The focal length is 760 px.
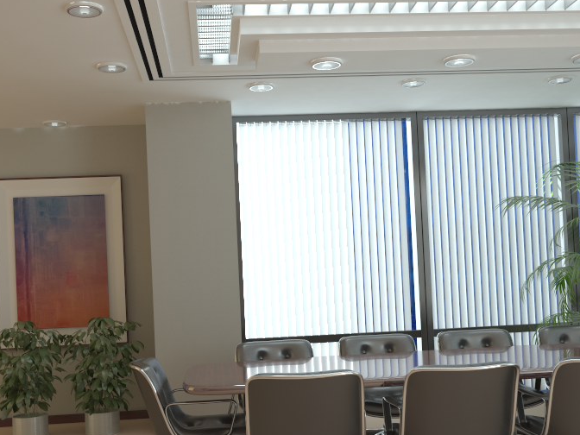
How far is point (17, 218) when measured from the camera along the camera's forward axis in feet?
25.3

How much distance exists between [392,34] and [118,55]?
1.98 metres

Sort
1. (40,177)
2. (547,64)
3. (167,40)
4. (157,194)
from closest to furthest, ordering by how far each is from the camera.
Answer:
(167,40)
(547,64)
(157,194)
(40,177)

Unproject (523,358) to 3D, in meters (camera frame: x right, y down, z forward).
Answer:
(1.58, 0.96, 5.14)

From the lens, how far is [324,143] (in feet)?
26.2

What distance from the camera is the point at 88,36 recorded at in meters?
5.15

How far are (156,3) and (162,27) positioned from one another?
0.45 metres

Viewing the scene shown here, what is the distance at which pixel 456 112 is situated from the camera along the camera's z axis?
8.03m

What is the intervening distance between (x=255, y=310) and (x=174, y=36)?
133 inches

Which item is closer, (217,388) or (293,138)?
(217,388)

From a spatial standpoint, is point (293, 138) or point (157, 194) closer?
point (157, 194)

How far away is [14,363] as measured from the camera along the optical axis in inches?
275

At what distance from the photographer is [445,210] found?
26.4 feet

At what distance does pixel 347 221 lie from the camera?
7.92 metres

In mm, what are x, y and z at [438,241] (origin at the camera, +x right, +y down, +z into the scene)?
(1561, 253, 8009)

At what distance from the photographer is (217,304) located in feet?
22.9

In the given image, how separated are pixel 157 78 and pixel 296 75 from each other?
1.13 metres

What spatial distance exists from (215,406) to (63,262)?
7.31 feet

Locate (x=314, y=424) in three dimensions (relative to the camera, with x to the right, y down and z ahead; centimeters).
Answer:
(13, 112, 406)

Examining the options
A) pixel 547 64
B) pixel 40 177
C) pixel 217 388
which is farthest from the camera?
pixel 40 177

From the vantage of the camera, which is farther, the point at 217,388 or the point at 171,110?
the point at 171,110

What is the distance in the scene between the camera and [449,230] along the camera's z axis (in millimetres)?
8076

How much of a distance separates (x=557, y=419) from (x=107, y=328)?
484cm
